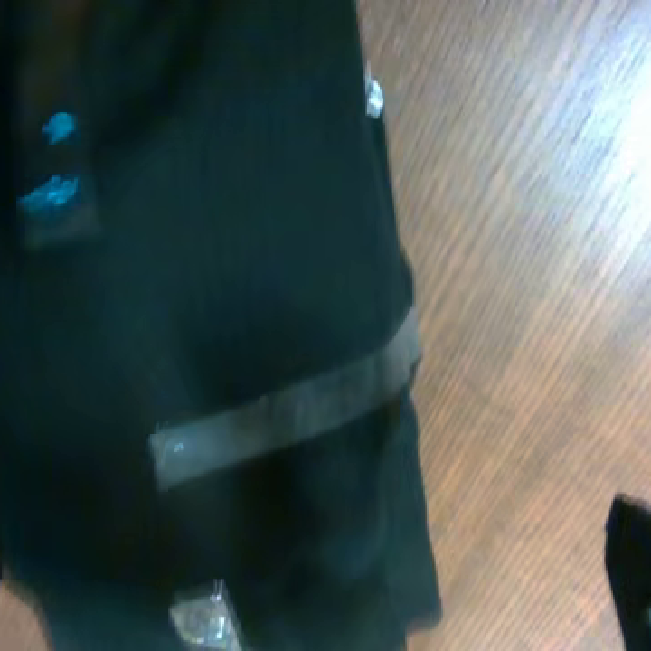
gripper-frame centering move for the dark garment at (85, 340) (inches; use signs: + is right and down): [-1.4, -1.0]
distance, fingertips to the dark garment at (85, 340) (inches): 1.9
